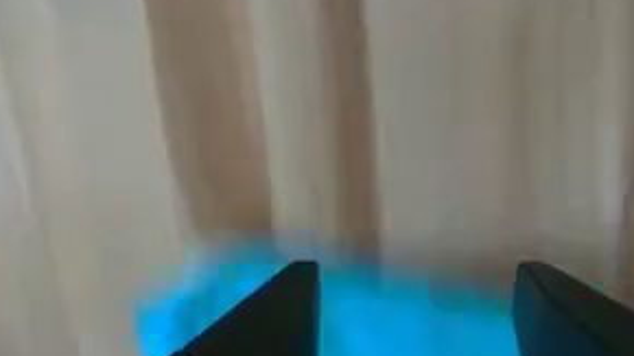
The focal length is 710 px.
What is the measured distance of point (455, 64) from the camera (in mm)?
252

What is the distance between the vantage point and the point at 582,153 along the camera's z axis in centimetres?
24.7

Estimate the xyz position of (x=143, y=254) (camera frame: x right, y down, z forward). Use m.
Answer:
(-0.075, 0.033, 0.315)

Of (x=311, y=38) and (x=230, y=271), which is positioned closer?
(x=311, y=38)

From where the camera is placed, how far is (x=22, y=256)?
0.335 meters

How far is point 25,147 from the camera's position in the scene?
0.317 m

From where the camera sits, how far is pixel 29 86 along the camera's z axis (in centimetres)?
30.8

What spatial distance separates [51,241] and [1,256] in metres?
0.030

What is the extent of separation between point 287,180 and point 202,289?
2.45 inches

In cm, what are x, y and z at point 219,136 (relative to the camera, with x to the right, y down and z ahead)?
(-3.9, -1.7, 28.8)

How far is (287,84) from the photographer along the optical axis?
27.3 centimetres

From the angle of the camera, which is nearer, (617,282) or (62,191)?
(617,282)

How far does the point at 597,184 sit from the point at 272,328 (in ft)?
0.653

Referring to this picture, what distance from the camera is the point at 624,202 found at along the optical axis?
0.247 m

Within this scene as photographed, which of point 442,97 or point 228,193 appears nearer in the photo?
point 442,97

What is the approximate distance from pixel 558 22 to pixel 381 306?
124 millimetres

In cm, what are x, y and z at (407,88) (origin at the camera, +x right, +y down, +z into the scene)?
(3.4, -3.3, 26.0)

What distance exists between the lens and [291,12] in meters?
0.265

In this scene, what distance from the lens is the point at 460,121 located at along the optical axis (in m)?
0.257

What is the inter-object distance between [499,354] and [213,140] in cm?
13.9

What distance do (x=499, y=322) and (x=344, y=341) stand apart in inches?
2.48
